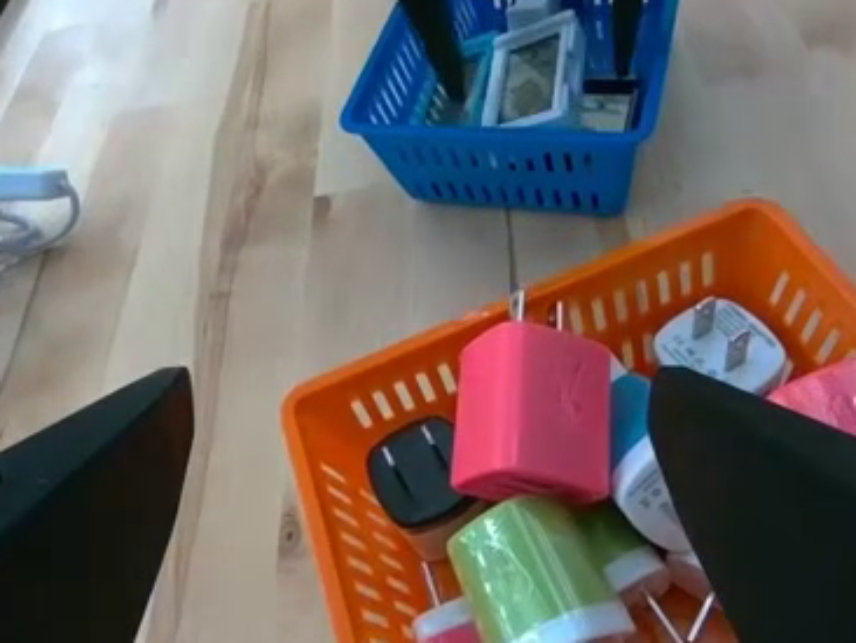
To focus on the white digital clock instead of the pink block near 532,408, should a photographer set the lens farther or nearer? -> farther
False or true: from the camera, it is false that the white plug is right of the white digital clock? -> false
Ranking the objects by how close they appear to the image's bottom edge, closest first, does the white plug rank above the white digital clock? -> yes
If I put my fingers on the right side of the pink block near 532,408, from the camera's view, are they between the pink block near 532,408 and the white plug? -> yes
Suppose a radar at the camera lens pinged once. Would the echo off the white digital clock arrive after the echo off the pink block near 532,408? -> yes
